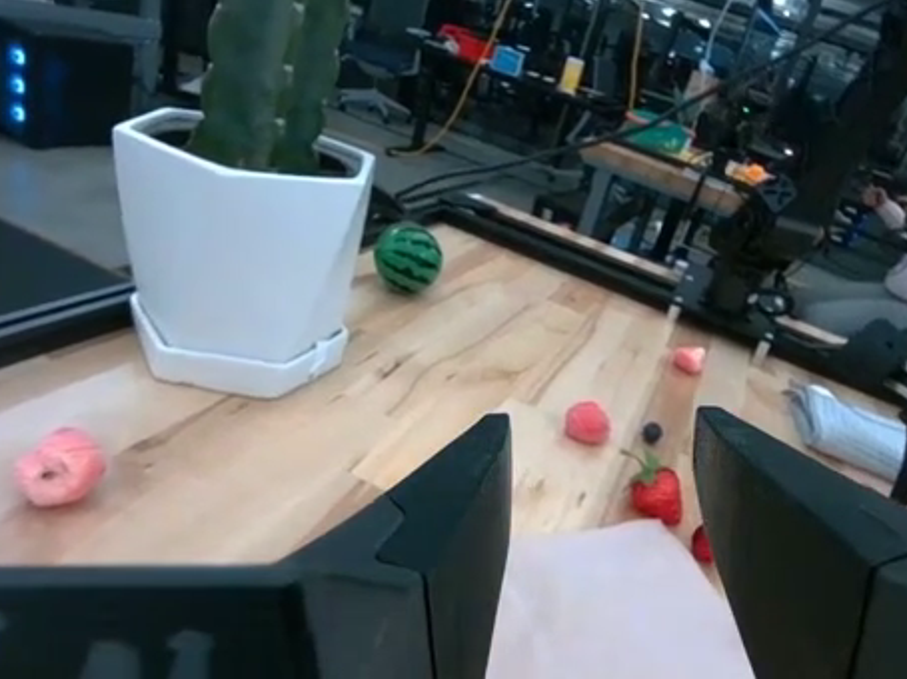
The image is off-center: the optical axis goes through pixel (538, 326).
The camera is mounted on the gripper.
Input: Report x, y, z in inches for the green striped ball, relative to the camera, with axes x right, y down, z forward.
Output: (-4.6, -2.6, 22.5)
